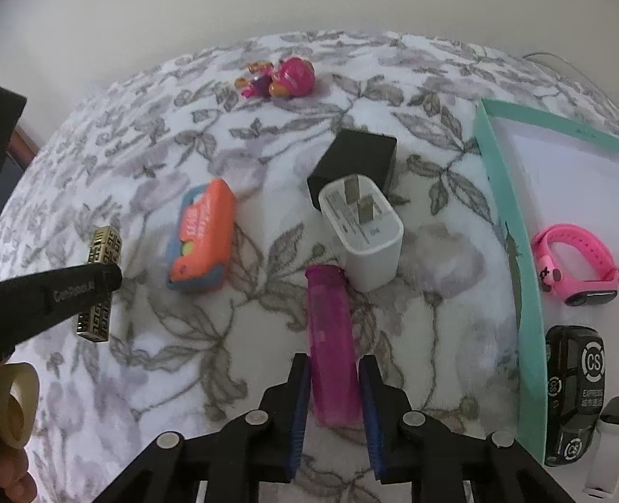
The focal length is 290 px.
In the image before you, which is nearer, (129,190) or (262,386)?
(262,386)

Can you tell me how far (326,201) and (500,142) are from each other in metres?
0.163

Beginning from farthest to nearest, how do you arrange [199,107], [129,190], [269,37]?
[269,37], [199,107], [129,190]

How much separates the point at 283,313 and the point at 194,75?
38.8 cm

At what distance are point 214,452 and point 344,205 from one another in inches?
4.26

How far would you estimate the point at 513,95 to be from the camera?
0.218m

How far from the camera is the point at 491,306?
134mm

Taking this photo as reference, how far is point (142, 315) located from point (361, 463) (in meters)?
0.162

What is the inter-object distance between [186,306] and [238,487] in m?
0.139

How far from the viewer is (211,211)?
0.564ft

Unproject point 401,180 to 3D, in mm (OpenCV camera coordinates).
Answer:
(60, -48, 184)

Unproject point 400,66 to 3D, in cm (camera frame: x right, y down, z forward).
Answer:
(9.2, -20.2, 26.0)

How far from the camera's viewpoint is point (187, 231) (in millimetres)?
171

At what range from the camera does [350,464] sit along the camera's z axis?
111 millimetres

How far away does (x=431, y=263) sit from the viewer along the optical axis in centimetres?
15.3

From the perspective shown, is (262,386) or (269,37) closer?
(262,386)

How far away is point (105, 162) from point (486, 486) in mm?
425

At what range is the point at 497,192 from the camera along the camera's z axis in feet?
0.514

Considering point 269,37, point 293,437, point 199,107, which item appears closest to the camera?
point 293,437

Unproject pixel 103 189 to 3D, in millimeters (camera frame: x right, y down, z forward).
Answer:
(-227, -75, 260)

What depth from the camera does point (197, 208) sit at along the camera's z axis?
0.178 m

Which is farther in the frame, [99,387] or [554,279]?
[99,387]

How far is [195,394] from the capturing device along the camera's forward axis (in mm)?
142
